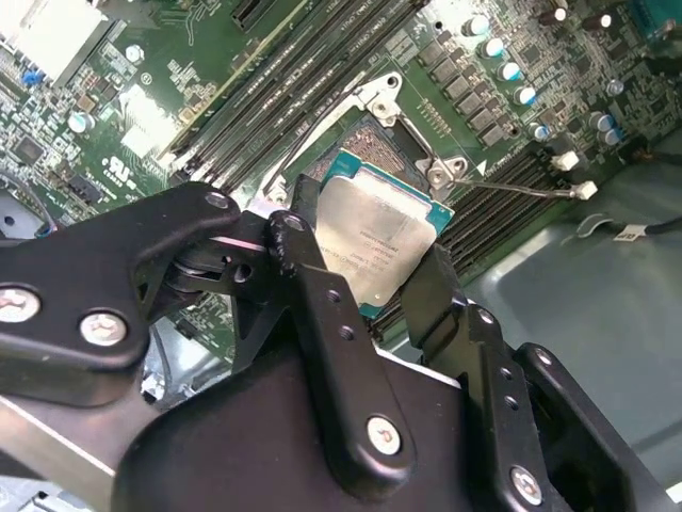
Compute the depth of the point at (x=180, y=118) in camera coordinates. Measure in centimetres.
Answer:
Roughly 21.5 centimetres from the viewpoint.
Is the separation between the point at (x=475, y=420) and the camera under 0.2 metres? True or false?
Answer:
True
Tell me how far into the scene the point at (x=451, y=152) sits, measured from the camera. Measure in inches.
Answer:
Maybe 8.8 inches.
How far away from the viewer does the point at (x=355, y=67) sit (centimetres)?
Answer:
It's about 20.5 centimetres away.
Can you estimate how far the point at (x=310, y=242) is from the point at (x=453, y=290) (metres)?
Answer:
Roughly 0.049 metres in a straight line.
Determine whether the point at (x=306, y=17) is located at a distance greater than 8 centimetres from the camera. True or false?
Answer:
True
